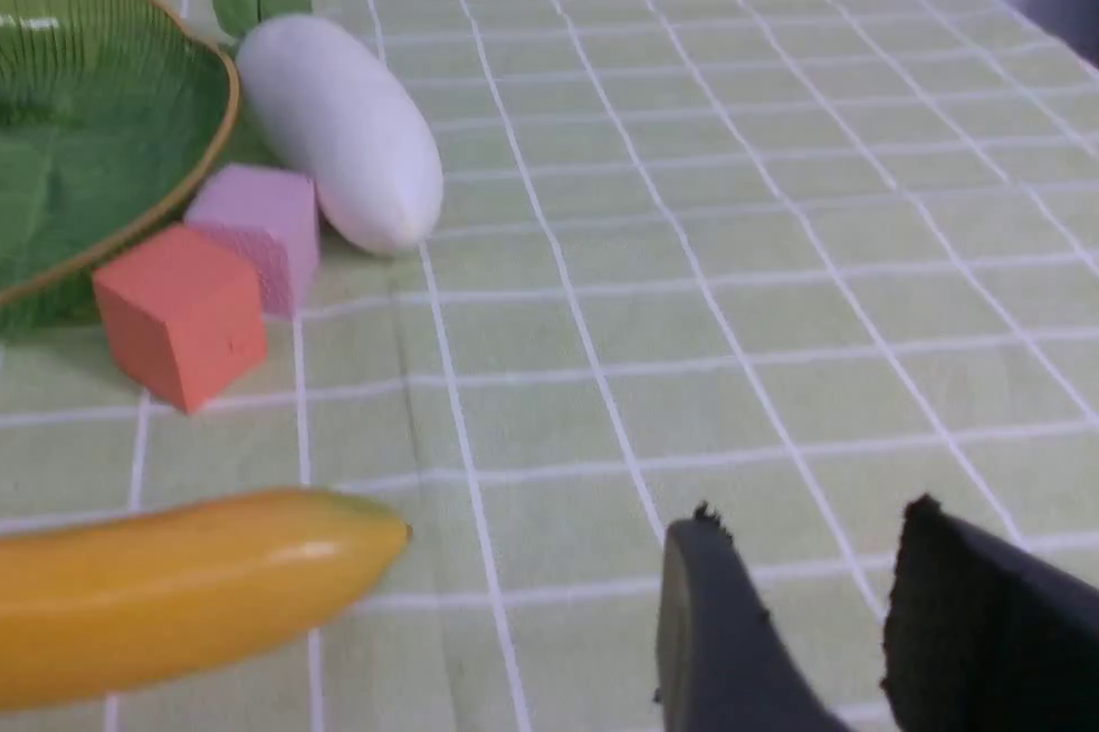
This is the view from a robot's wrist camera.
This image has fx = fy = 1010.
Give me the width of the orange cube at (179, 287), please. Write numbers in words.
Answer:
six centimetres
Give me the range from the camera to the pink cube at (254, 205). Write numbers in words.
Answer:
thirty-five centimetres
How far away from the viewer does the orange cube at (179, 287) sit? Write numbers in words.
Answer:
thirty-two centimetres
